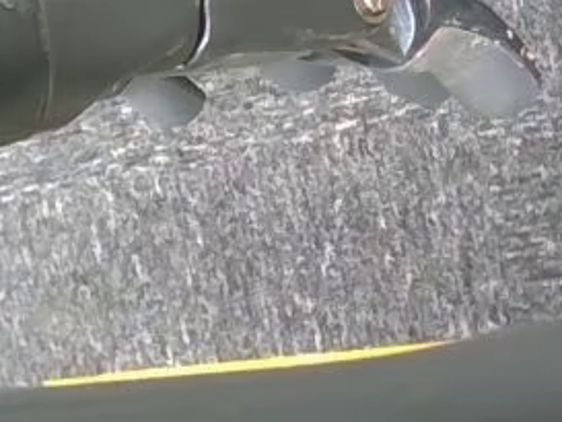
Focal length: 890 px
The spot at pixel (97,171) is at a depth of 29.2 inches.
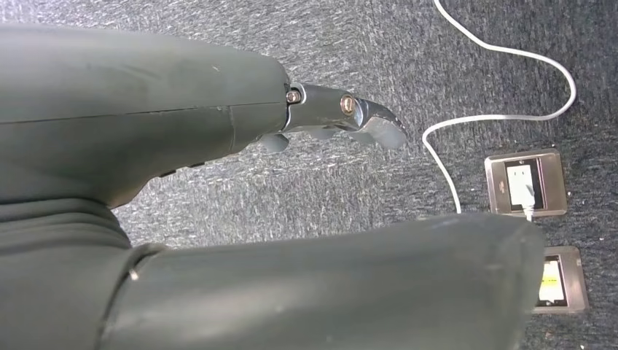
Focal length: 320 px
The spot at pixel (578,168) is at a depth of 20.8 inches.
